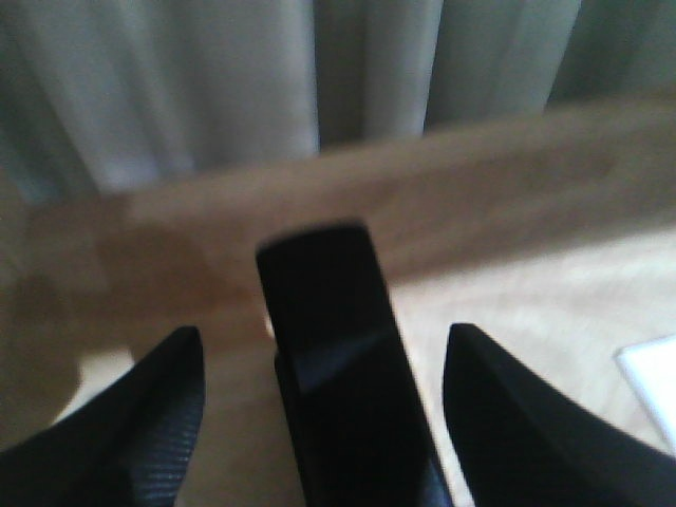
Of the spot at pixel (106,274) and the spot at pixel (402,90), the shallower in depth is the spot at pixel (106,274).
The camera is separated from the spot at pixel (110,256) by 9.8 inches.
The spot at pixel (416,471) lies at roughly 5.4 inches from the camera.
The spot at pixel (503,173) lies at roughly 10.6 inches from the camera.
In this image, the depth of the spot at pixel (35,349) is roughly 8.8 inches.
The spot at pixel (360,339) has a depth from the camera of 5.9 inches.
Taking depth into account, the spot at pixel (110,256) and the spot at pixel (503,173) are 7.9 inches apart.
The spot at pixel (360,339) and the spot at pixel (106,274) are 5.7 inches apart.
